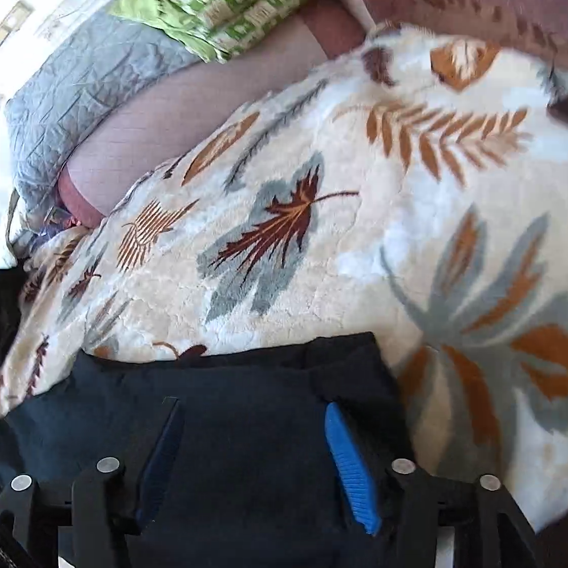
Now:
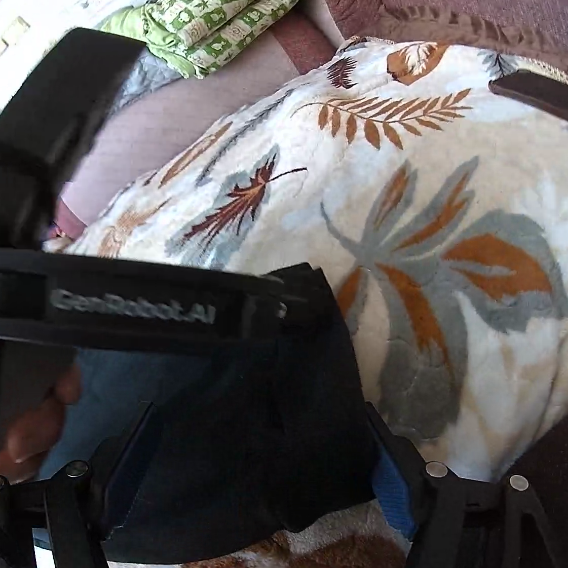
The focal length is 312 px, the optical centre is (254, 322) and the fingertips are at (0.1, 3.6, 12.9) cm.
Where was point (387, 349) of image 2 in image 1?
[446, 443]
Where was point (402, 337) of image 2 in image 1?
[461, 432]
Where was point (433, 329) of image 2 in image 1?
[490, 427]
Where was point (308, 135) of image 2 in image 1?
[357, 149]
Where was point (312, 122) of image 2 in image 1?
[360, 133]
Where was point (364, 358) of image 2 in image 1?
[425, 450]
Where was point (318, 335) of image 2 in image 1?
[374, 416]
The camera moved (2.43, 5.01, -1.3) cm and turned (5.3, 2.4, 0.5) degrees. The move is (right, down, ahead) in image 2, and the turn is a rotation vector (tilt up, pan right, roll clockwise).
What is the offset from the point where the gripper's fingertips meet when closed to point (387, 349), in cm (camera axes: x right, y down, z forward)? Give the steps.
Match in image 1: (446, 443)
Lens distortion: too large to triangulate
Depth ≈ 12.0 cm
Right of the camera ≈ 5.5 cm
Down from the camera ≈ 1.1 cm
From the fingertips = (right, down, depth) − fingertips = (5.5, 1.1, 12.0) − (0.1, 3.6, 12.9) = (5.4, -2.5, -0.9) cm
Between the fingers? no
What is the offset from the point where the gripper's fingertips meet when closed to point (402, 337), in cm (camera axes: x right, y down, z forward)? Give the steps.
Match in image 1: (461, 432)
Lens distortion: too large to triangulate
Depth ≈ 11.9 cm
Right of the camera ≈ 6.1 cm
Down from the camera ≈ 0.6 cm
From the fingertips = (right, down, depth) − fingertips = (6.1, 0.6, 11.9) − (0.1, 3.6, 12.9) = (6.0, -3.0, -1.0) cm
Between the fingers? no
